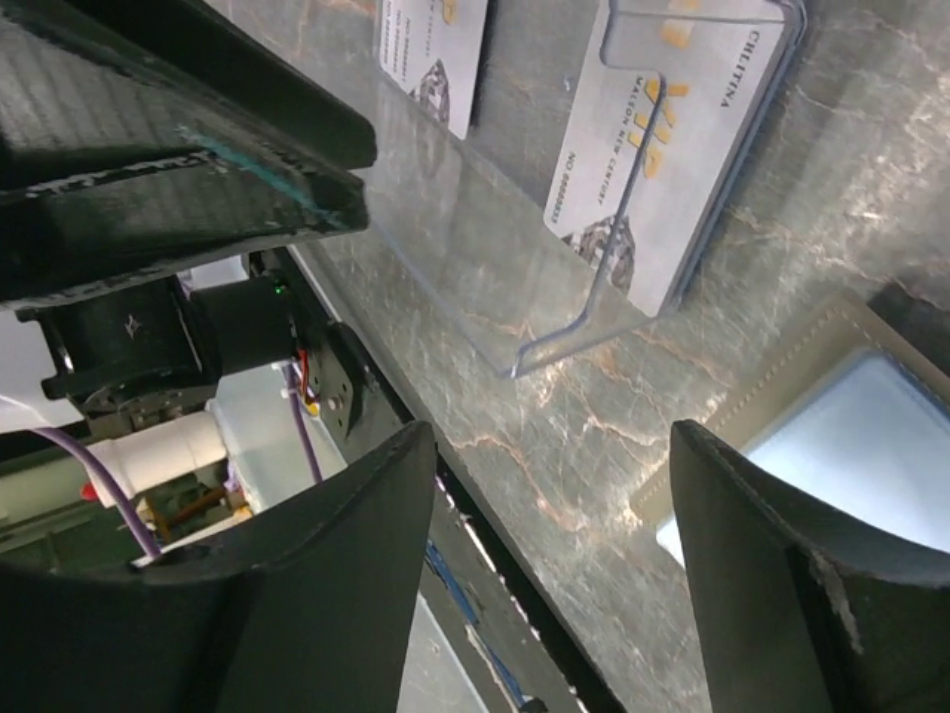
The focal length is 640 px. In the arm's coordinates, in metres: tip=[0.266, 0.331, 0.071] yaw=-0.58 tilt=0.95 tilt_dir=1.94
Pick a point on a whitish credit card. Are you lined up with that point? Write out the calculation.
Whitish credit card: pixel (432, 28)
Going straight down, the gripper lands at: (719, 362)
Offset right in the image ≈ -0.135 m
Offset up in the image ≈ 0.097 m
Image right, in the arm's axes = (cos(yaw), sin(yaw)) = (cos(-0.58), sin(-0.58)) = (0.836, -0.548)
Image up, in the arm's axes = (-sin(yaw), cos(yaw)) = (0.548, 0.836)
Move = offset right × image right + offset up × image up = -0.135 × (0.836, -0.548) + 0.097 × (0.548, 0.836) = (-0.060, 0.155) m
Goal = tip + move = (0.266, 0.331) + (-0.060, 0.155) = (0.206, 0.486) m
Length of the move = √((-0.060)² + 0.155²) = 0.166 m
Lined up (within 0.02 m)? 0.166 ≥ 0.02, so no
